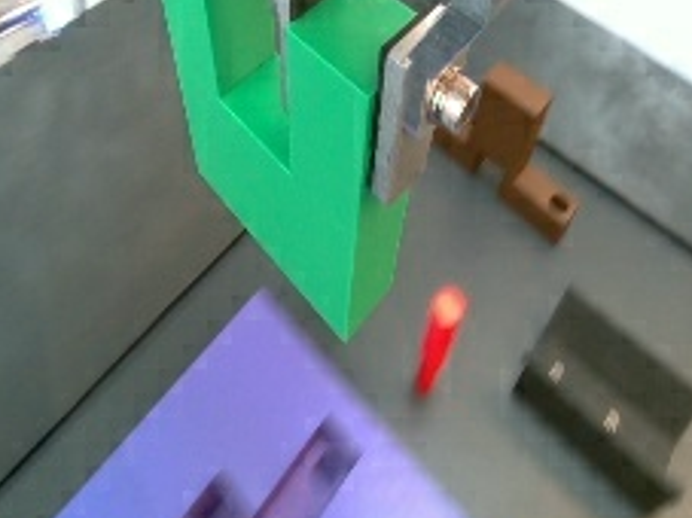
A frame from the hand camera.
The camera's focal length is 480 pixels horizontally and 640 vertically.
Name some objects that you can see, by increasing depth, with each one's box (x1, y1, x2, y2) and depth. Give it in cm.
1. red peg: [415, 286, 469, 396]; 34.9 cm
2. brown plastic block: [469, 64, 552, 174]; 47.5 cm
3. brown plastic block: [500, 165, 579, 244]; 49.3 cm
4. brown plastic block: [433, 128, 485, 174]; 54.1 cm

